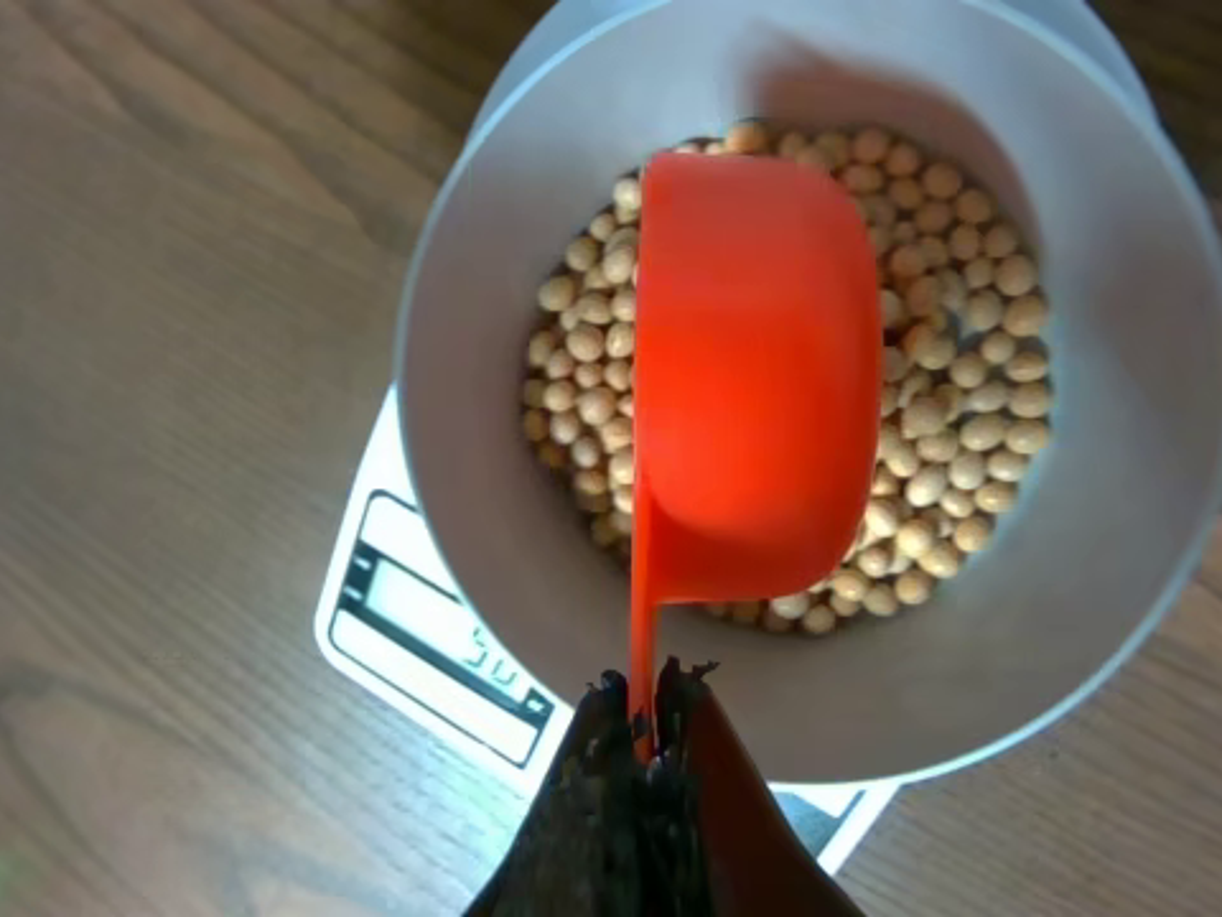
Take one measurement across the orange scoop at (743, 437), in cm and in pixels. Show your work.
Real span ≈ 2.9 cm
Edges: (637, 433), (874, 442)
Span in pixels = sqrt((874 - 637)^2 + (442 - 433)^2) = 237 px
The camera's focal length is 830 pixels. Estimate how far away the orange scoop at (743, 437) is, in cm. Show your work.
Distance from the camera = focal length * real span / span in pixels = 830 * 2.9 / 237 = 10.2 cm
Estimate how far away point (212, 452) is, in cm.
25.3
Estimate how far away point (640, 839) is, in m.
0.067
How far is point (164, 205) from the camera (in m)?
0.244
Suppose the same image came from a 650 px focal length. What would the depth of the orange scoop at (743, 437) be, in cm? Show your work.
Distance from the camera = focal length * real span / span in pixels = 650 * 2.9 / 237 = 8.0 cm
